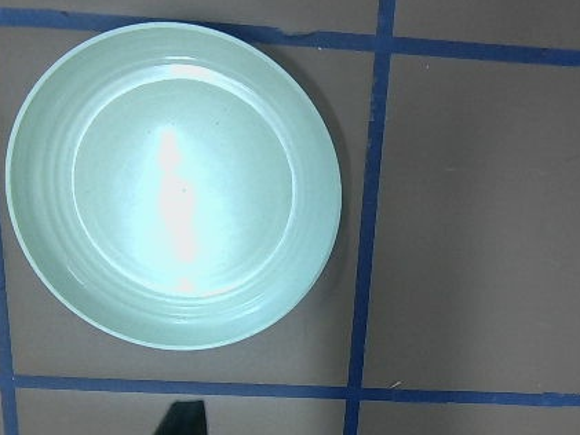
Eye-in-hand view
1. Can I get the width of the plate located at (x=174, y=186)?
19.7cm
